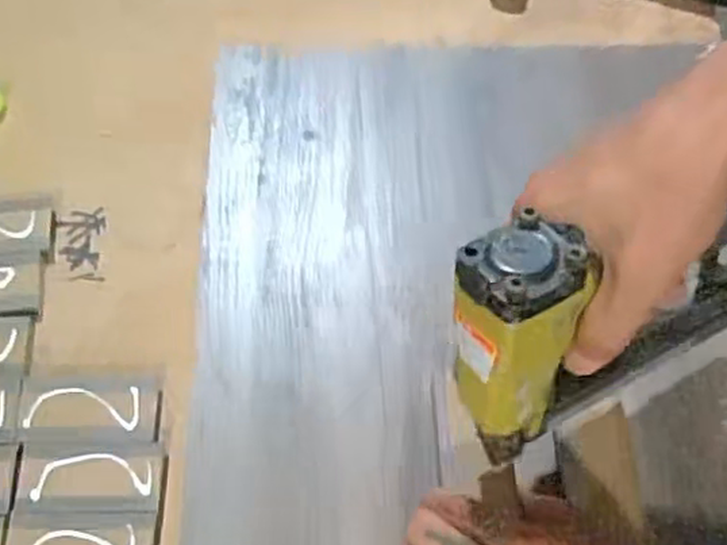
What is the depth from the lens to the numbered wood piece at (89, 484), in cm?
43.3
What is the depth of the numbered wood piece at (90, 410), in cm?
45.1
